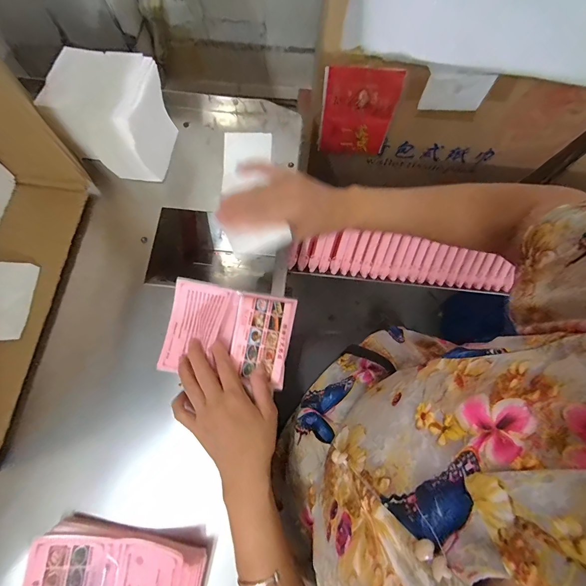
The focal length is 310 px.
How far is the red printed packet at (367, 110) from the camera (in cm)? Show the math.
Endpoints: (364, 66), (364, 153)
Real size ≈ 15.6 cm
Apparent size = 153 - 66 = 87 px
Depth = focal length · real size / apparent size = 310 · 15.6 / 87 = 55.6 cm
